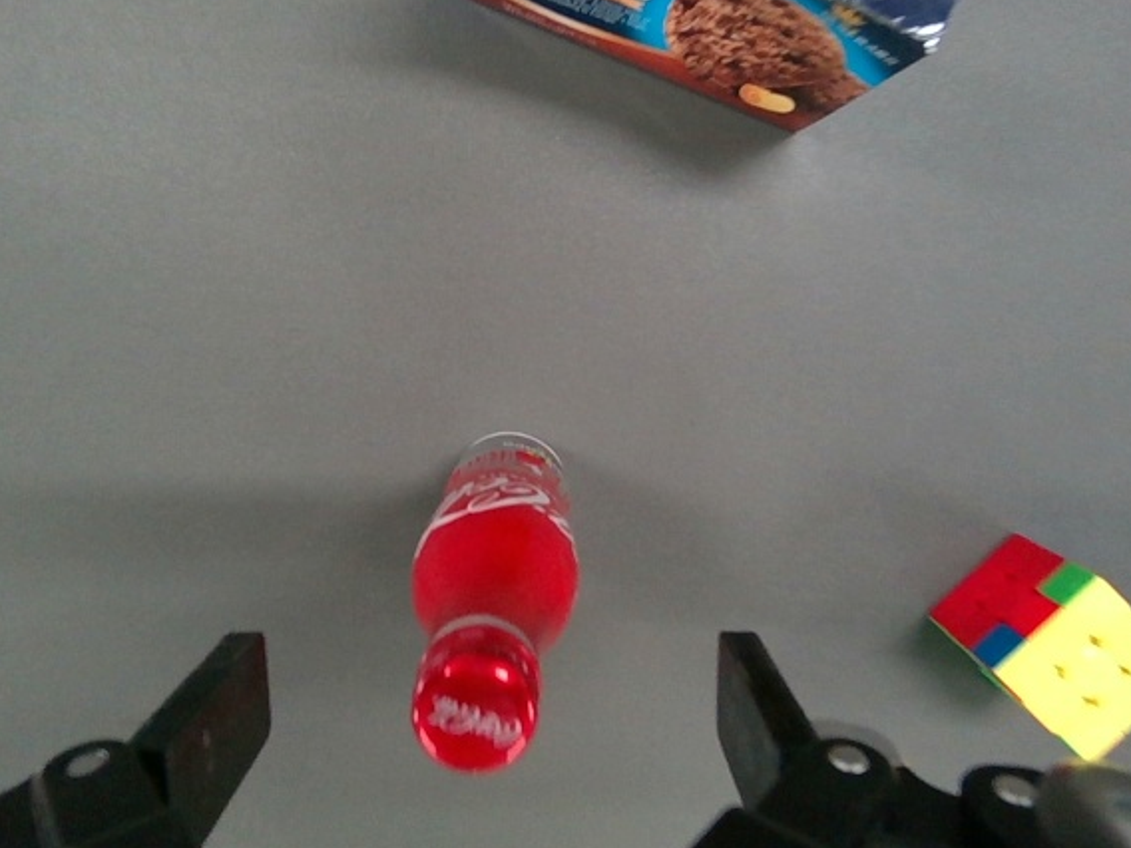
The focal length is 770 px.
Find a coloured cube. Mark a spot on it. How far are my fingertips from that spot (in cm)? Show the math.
Where the fingertips would meet: pixel (484, 646), depth ≈ 15.5 cm
Coloured cube: pixel (1052, 645), depth ≈ 30.0 cm
Forward = object depth − fingertip depth = 30.0 − 15.5 = 14.5 cm
Right of the fingertips ≈ 21.5 cm
Down from the fingertips ≈ 5.1 cm
Distance = √(forward² + right² + down²) = √(14.5² + 21.5² + 5.1²) = 26.4 cm
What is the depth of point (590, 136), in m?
0.33
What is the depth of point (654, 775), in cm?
36.5
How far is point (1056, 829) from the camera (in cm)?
8.2
